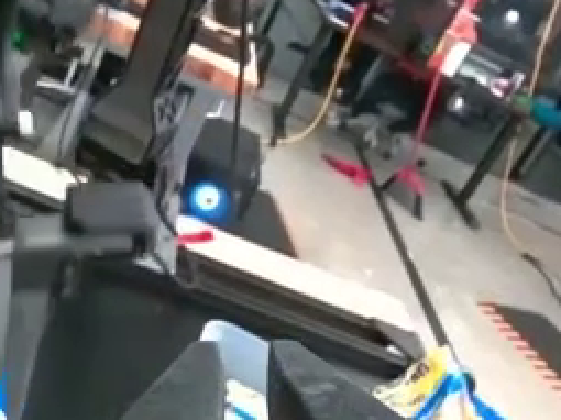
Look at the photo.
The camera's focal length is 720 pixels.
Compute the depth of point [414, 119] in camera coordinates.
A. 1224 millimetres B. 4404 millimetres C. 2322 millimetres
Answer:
B.
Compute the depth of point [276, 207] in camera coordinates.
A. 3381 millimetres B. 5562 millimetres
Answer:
A.
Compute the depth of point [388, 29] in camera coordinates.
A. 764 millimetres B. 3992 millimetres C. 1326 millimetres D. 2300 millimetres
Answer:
B.
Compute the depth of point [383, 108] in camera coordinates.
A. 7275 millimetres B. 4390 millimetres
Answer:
B.
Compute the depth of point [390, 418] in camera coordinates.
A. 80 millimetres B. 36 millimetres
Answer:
A.
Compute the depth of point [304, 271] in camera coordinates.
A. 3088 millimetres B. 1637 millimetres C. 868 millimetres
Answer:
C.
